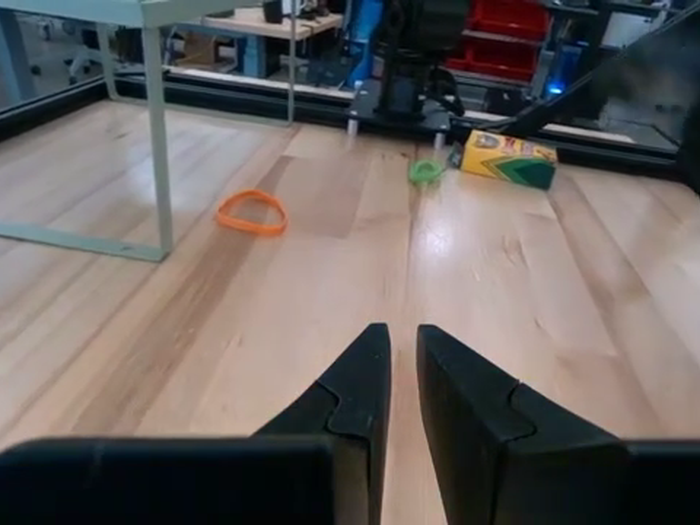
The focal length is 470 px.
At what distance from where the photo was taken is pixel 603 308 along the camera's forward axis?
1.055 ft

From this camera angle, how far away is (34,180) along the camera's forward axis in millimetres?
393

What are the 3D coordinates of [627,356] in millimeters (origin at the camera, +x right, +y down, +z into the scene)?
(169, 57, 280)

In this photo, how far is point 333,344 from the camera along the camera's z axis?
0.868ft

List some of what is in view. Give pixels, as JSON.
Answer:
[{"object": "orange ring", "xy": [251, 215]}]

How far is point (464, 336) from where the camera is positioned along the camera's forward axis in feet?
0.93

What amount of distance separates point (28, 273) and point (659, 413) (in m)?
0.37

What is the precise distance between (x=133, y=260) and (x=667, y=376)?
337 millimetres

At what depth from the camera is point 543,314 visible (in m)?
0.31

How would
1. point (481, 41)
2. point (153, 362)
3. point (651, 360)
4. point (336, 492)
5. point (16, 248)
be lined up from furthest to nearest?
point (481, 41), point (16, 248), point (651, 360), point (153, 362), point (336, 492)

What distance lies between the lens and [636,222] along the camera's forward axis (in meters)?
0.45

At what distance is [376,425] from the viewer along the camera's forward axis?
0.219 ft

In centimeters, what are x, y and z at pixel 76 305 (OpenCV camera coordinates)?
(-15.4, 2.4, 26.9)

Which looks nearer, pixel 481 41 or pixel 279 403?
pixel 279 403

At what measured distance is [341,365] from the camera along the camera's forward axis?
82 mm

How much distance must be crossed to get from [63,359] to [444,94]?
53.3 centimetres

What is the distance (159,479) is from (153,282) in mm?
280

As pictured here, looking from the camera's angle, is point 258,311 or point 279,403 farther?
point 258,311
